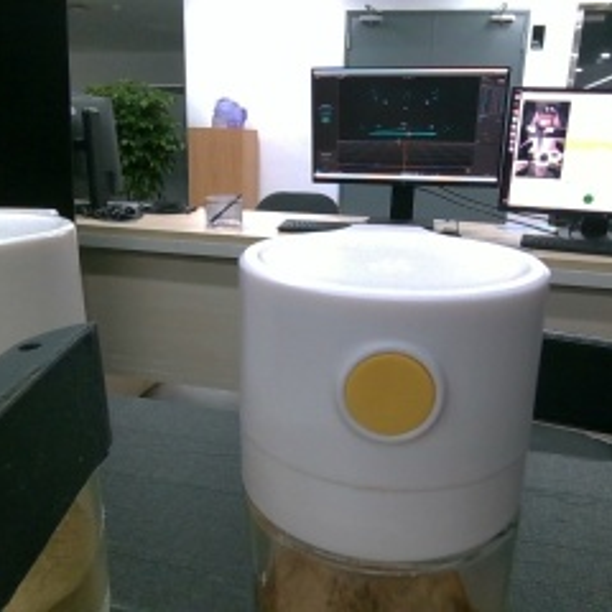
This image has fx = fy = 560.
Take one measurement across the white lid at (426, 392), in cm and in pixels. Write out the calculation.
Real size ≈ 5.2 cm
Endpoints: (240, 392), (531, 392)
Apparent size = 531 − 240 = 291 px
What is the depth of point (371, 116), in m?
1.723
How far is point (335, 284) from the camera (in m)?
0.086
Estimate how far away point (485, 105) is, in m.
1.645
